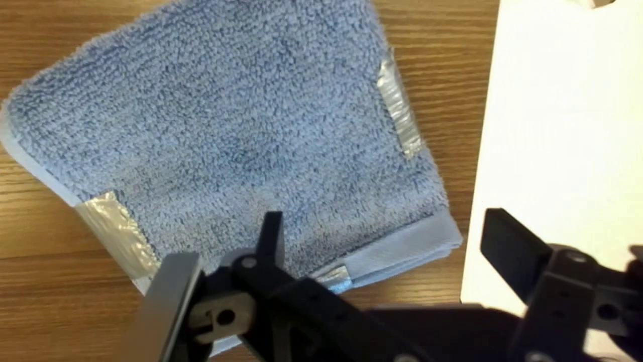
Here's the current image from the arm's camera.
Is point (127, 76) further away from the camera than point (467, 310)?
Yep.
Point (43, 64) — depth? A rough figure will do. Don't use digits.
Seventeen centimetres.
Please tell me the depth of point (389, 110) as seen from the camera. A rough figure will do. Don't use digits.
Eighteen centimetres.
Estimate how far point (127, 76) lies from point (43, 64) in the physical scene. A rough figure will do. Don't use digits.
Four centimetres.
How far is point (244, 218) away from point (467, 310)? A rough figure will do. Don't use digits.
Thirteen centimetres.
